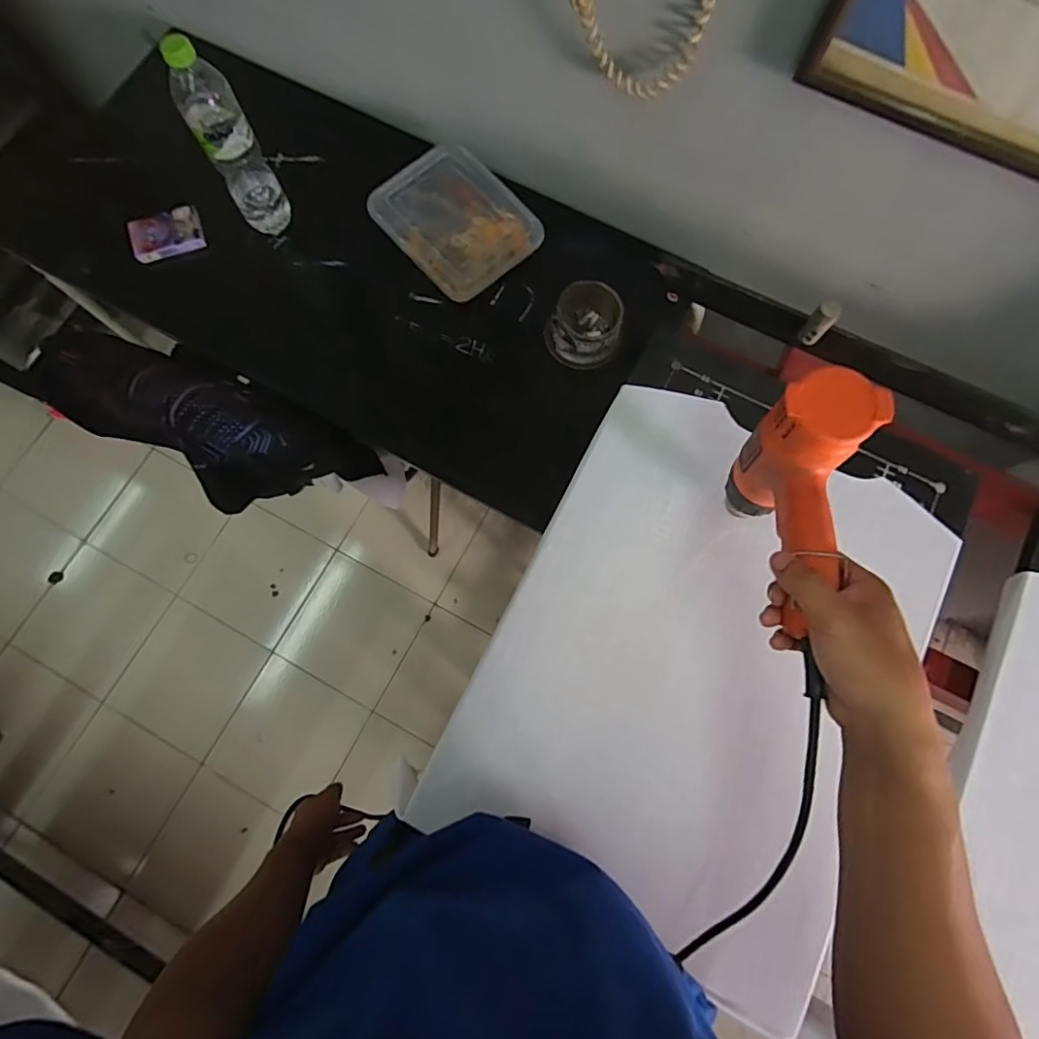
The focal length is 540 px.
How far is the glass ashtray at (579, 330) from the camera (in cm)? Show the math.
Endpoints: (584, 280), (584, 369)
Real span ≈ 11.7 cm
Span in the image = 369 - 280 = 89 px
Depth = focal length × real span / span in the image = 540 × 11.7 / 89 = 71.0 cm
